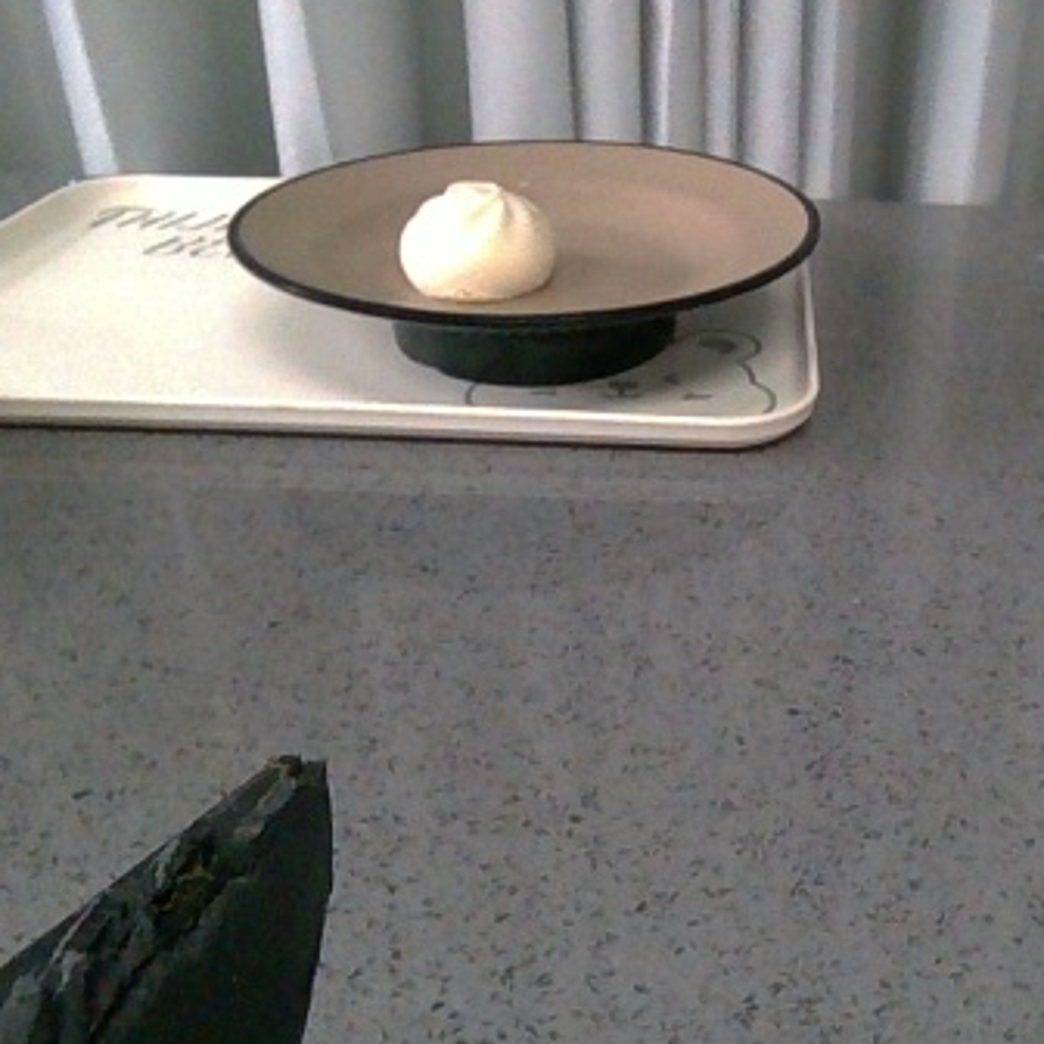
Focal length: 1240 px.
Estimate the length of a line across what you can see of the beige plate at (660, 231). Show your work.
True size: about 21.8 cm
Edge pixels: (231, 236), (815, 236)
Size in pixels = 815 - 231 = 584 px
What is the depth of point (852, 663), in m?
0.328
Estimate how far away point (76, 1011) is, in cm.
6.9
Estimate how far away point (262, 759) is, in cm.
29.1
